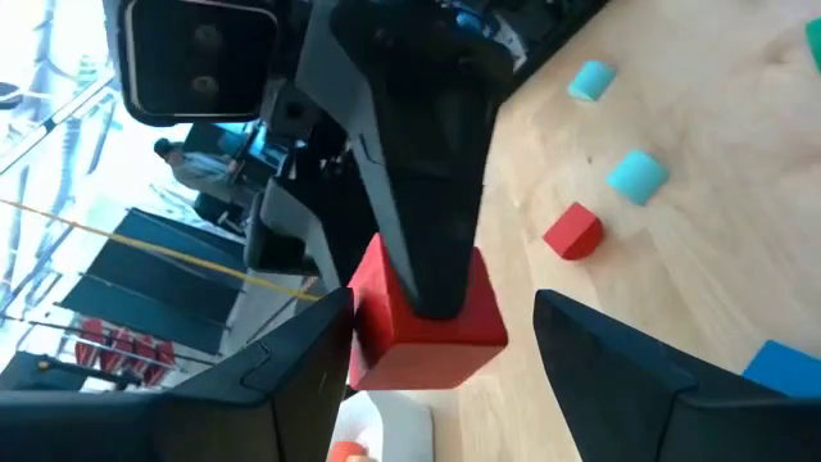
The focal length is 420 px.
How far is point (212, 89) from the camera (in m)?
0.143
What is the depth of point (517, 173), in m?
0.426
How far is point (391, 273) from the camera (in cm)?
9.6
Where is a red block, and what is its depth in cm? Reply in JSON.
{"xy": [574, 236], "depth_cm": 29.9}
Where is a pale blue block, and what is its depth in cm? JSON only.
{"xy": [639, 175], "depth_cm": 28.6}
